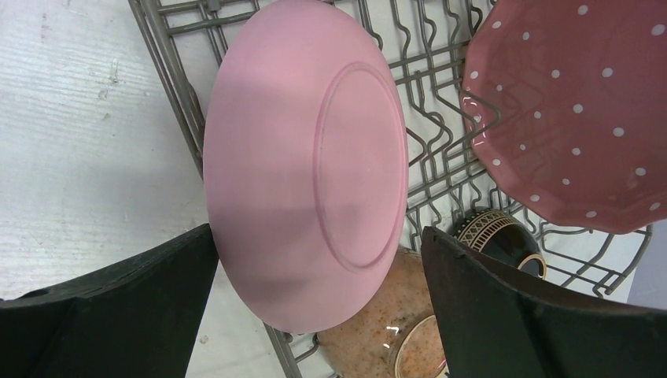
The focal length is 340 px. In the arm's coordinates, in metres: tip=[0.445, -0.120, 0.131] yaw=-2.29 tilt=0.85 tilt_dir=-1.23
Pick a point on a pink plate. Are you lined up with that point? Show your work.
Pink plate: at (307, 155)
Going straight down, the gripper lands at: (319, 231)
Gap right in the picture ≈ -0.013 m
Gap up in the picture ≈ 0.034 m
Picture right, in the arm's axes = (cos(yaw), sin(yaw)) = (cos(-2.29), sin(-2.29)) = (-0.659, -0.752)
Picture up, in the arm's axes = (-sin(yaw), cos(yaw)) = (0.752, -0.659)
Move = gap right × picture right + gap up × picture up = -0.013 × (-0.659, -0.752) + 0.034 × (0.752, -0.659) = (0.034, -0.013) m
New position = tip + move = (0.445, -0.120) + (0.034, -0.013) = (0.479, -0.133) m
Length of the move = √(0.034² + (-0.013)²) = 0.036 m
Lined up (within 0.02 m)? 0.036 ≥ 0.02, so no
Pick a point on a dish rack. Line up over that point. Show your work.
Dish rack: at (422, 31)
Going straight down, the gripper lands at: (319, 231)
Gap right in the picture ≈ 0.154 m
Gap up in the picture ≈ 0.131 m
Picture right, in the arm's axes = (cos(yaw), sin(yaw)) = (cos(-2.29), sin(-2.29)) = (-0.659, -0.752)
Picture up, in the arm's axes = (-sin(yaw), cos(yaw)) = (0.752, -0.659)
Move = gap right × picture right + gap up × picture up = 0.154 × (-0.659, -0.752) + 0.131 × (0.752, -0.659) = (-0.003, -0.202) m
New position = tip + move = (0.445, -0.120) + (-0.003, -0.202) = (0.442, -0.322) m
Length of the move = √((-0.003)² + (-0.202)²) = 0.202 m
Lined up before moving (within 0.02 m)? 0.202 ≥ 0.02, so no
